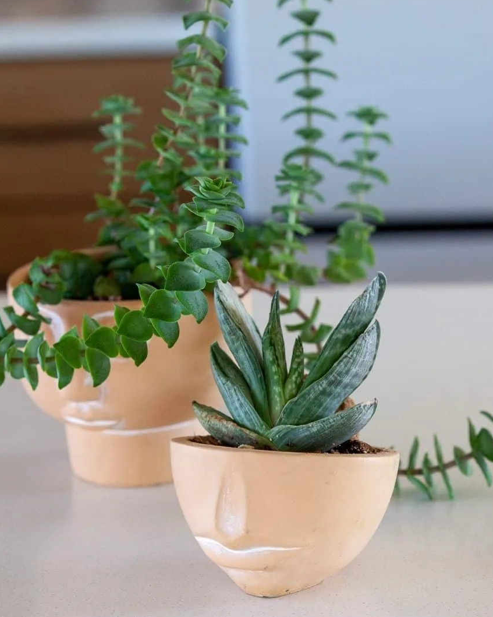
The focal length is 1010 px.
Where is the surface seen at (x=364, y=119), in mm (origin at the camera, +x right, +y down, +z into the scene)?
(93, -148, 793)

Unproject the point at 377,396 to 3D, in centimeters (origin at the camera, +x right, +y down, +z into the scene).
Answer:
(11, 8, 87)

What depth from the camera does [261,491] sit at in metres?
0.50

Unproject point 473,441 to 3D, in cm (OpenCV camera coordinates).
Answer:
(14, 8, 63)

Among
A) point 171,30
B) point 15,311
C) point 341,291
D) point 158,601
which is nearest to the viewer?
point 158,601

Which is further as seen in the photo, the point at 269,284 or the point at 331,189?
the point at 331,189

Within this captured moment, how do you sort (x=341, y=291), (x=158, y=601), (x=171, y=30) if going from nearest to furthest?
(x=158, y=601) → (x=341, y=291) → (x=171, y=30)

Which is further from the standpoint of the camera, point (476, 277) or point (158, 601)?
point (476, 277)

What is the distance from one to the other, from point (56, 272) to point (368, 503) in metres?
0.29

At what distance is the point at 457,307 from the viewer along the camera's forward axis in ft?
3.66

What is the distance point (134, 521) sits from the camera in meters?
0.65

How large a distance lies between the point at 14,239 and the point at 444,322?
6.14ft

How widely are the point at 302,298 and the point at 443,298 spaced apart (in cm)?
16

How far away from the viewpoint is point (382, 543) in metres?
0.61

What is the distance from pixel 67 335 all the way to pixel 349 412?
16cm

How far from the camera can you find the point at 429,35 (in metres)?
2.60

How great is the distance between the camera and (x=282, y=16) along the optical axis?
8.70 ft

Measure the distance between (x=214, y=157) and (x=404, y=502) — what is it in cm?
27

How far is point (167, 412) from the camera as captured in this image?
662 millimetres

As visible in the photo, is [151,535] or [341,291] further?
[341,291]

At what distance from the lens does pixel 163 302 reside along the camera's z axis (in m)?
0.51

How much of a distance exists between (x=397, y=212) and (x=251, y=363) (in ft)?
7.23

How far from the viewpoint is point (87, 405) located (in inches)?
25.8
